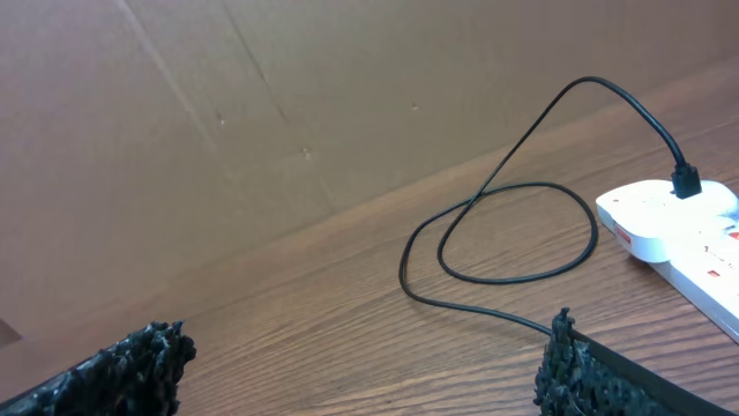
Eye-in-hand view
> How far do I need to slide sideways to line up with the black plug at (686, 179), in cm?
21.9 right
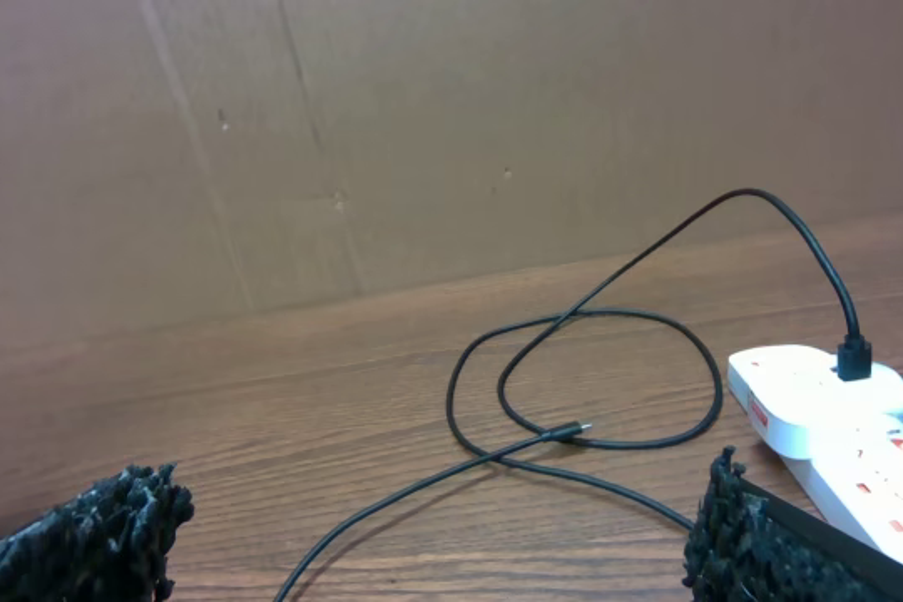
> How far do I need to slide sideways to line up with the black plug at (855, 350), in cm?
20.9 right
